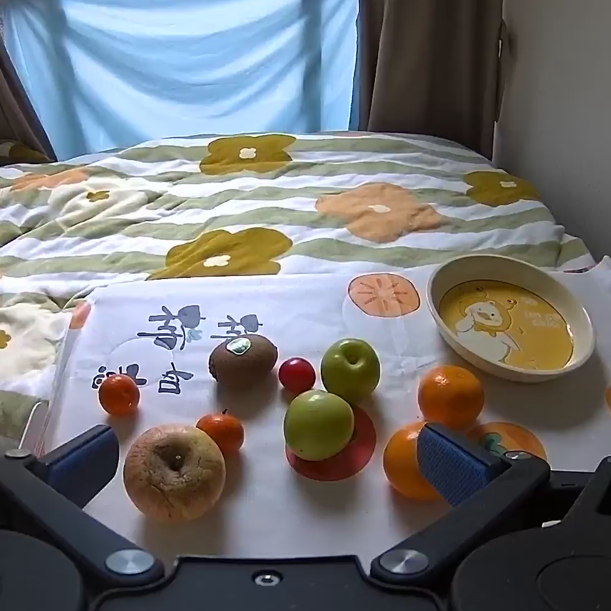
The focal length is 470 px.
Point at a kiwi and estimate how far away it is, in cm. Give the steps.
Location: (242, 362)
Edge pixels: (208, 360), (276, 360)
Span in pixels = 276 − 208 = 68 px
Real span ≈ 5.9 cm
Depth = focal length × real span ÷ span in pixels = 470 × 5.9 ÷ 68 = 40.8 cm
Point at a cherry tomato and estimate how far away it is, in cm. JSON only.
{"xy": [298, 375], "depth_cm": 40.0}
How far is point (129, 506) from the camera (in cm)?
32.6
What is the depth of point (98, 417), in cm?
39.2
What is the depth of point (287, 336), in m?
0.467
